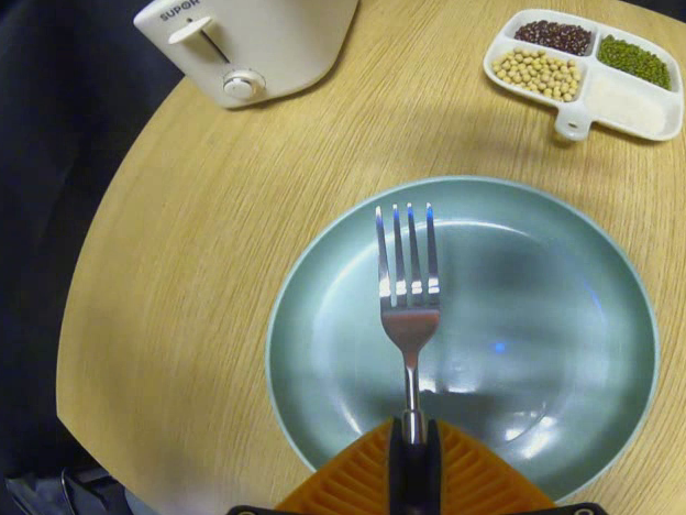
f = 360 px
1. The white divided tray at <583, 78> and the round wooden table at <199, 230>: which is further from the camera?
The round wooden table is further.
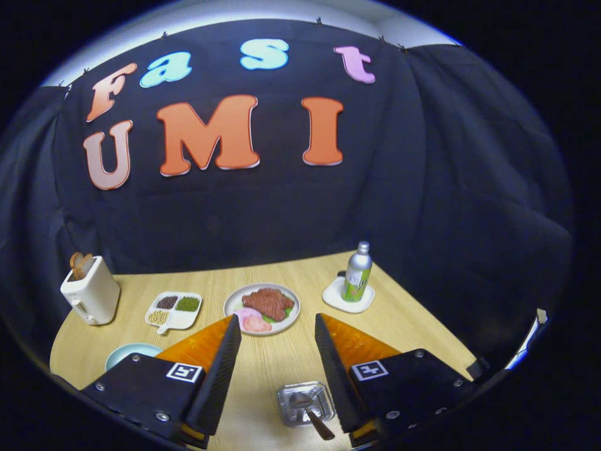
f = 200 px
2. Point <159, 259> and the green bottle at <357, 273>: which is further from the camera?
Point <159, 259> is further.
